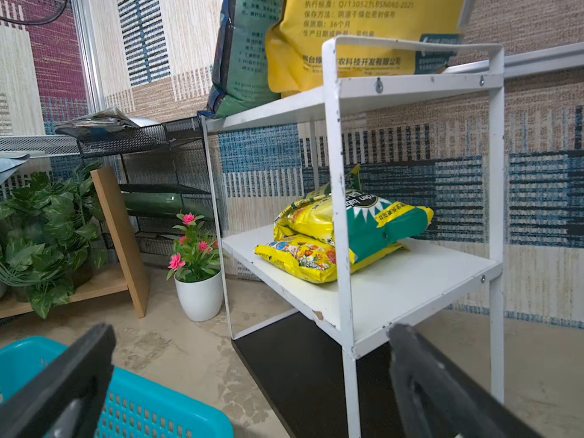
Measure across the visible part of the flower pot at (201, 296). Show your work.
Actual size ≈ 8.5 cm
Edges: (179, 301), (222, 294)
Size in pixels = √((222 − 179)² + (301 − 294)²) = 44 px
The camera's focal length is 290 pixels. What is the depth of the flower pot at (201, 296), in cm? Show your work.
Distance = focal length × actual size / size in pixels = 290 × 8.5 / 44 = 56.0 cm
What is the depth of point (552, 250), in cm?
46.7
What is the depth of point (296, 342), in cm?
46.8
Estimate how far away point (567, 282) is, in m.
0.462
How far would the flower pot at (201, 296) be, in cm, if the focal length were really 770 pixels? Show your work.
Distance = focal length × actual size / size in pixels = 770 × 8.5 / 44 = 148.8 cm
